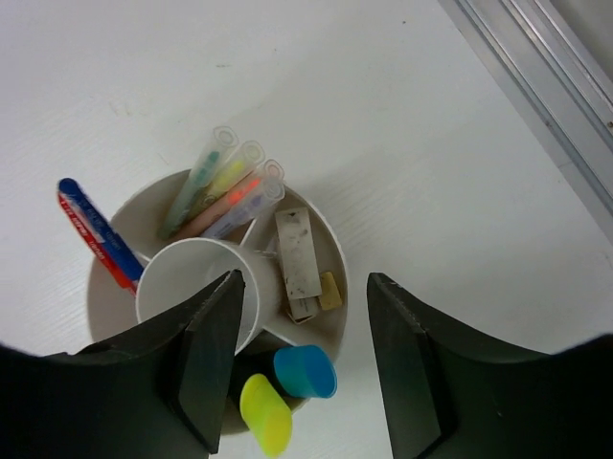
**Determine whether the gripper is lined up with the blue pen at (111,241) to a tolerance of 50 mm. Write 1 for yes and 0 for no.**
0

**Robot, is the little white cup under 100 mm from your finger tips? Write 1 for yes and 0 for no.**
1

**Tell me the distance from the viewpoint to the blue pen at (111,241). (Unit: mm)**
The camera is 198 mm from the blue pen at (111,241).

